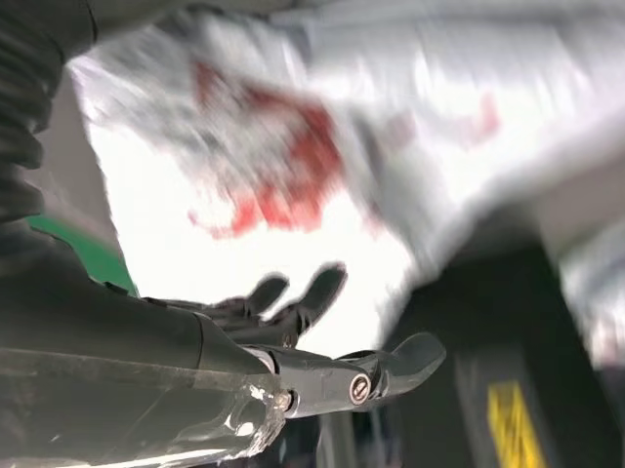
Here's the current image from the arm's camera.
I'm trying to figure out if the point at (430, 311) or the point at (428, 449) is closer to the camera. Which?
The point at (428, 449).
What's the range from the camera to the point at (584, 375)? A rough figure will do. Don't use digits.
Twenty-eight centimetres.
The point at (497, 395) is how far from the point at (433, 438)? A rough figure will do. Don't use digits.
Five centimetres.
Now find how far the point at (428, 449) is from the point at (584, 375). A rough figure will do. Don't use digits.
Twelve centimetres.
What's the range from the camera to the point at (497, 395)? A rough figure will do. Don't use digits.
Twenty-nine centimetres.
In three-dimensional space, how far apart are the point at (422, 399) and the point at (430, 311)? A rough figure will do. Don't use digits.
Seven centimetres.
For this image, determine the depth of the point at (422, 399). A rough figure will do. Don't use digits.
Thirty centimetres.
What's the distance to the point at (471, 395) from the camera position? A rough figure will do. Don't use digits.
Twenty-nine centimetres.
